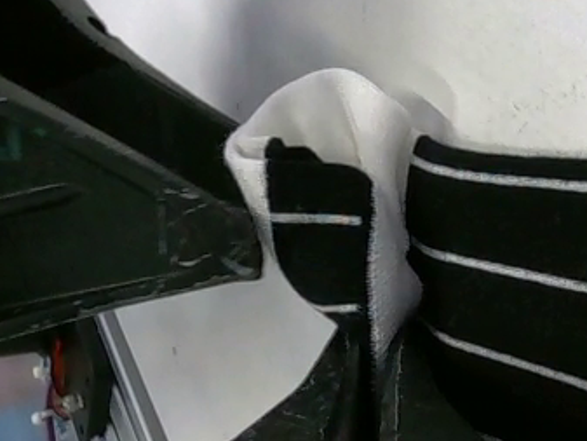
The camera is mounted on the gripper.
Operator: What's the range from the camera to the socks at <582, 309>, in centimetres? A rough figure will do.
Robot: I'd say 10 cm.
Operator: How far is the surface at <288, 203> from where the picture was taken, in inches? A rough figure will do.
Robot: It's roughly 5 in from the lens.
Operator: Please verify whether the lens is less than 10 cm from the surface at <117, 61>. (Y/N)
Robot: N
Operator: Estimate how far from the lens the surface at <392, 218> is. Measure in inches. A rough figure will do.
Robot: I'd estimate 5 in.
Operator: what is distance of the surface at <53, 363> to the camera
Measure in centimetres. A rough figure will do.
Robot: About 45 cm.
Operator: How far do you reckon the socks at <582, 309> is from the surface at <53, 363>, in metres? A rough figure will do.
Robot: My estimate is 0.41 m.
